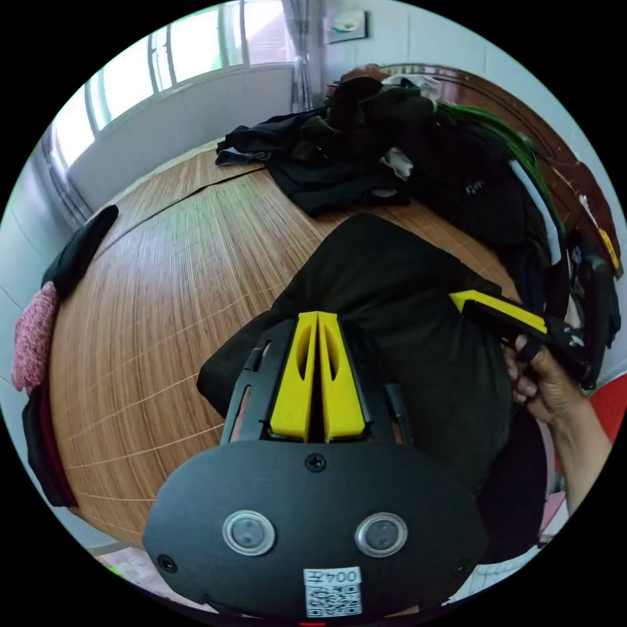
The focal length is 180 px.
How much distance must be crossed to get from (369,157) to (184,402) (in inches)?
39.45

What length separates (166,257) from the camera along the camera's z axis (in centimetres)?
47.7

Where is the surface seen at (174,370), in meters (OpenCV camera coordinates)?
(-0.319, 0.113, 0.324)

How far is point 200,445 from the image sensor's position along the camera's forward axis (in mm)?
263

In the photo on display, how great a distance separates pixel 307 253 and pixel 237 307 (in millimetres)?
230

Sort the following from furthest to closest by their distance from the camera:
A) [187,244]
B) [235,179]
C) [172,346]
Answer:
[235,179]
[187,244]
[172,346]

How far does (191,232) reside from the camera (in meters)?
0.53

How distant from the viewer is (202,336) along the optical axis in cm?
36.2

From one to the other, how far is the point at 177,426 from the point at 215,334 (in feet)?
0.72

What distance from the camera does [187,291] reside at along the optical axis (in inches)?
16.32

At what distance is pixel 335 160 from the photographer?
2.017 ft

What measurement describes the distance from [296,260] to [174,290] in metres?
0.35

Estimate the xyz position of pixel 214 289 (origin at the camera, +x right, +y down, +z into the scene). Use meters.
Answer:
(-0.262, -0.078, 0.417)

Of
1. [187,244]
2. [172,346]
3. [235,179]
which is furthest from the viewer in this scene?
[235,179]

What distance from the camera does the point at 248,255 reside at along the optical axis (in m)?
0.47

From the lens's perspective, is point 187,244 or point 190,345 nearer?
point 190,345

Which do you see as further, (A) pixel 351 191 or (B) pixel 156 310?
(A) pixel 351 191

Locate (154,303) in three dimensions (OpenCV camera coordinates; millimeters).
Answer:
(-469, -47, 398)

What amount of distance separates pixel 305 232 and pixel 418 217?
17.91 inches

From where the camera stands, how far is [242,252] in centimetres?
47.2

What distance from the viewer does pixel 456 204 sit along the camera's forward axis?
1.807ft

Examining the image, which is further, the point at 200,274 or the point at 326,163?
the point at 326,163

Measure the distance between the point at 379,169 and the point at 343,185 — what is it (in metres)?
0.20
